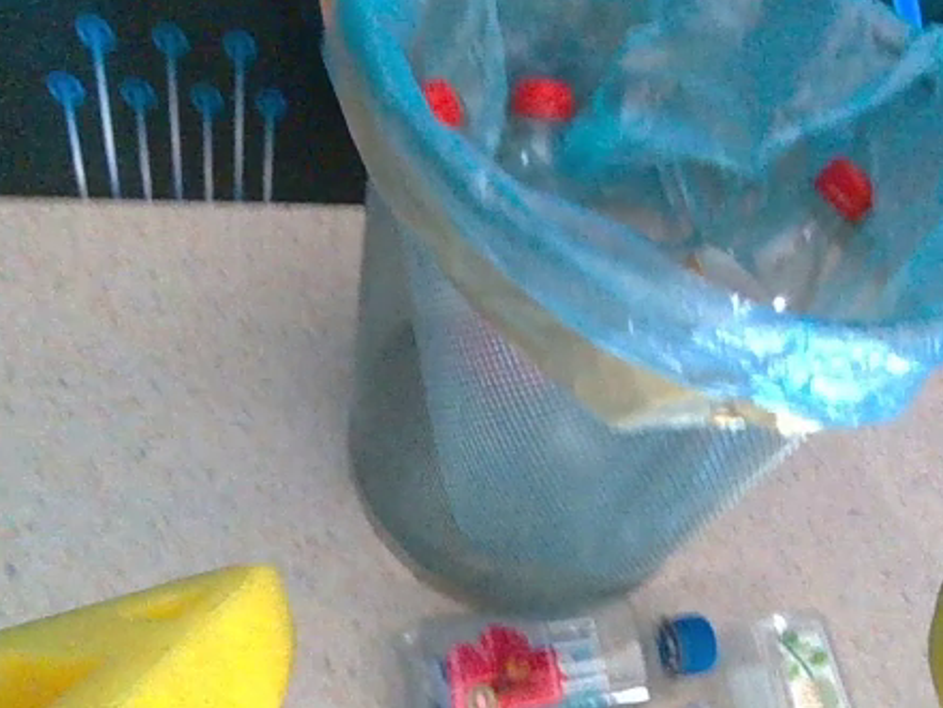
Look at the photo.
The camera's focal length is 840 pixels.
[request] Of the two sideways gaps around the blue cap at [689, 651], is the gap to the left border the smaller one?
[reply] No
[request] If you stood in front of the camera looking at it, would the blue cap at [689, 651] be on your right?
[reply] No
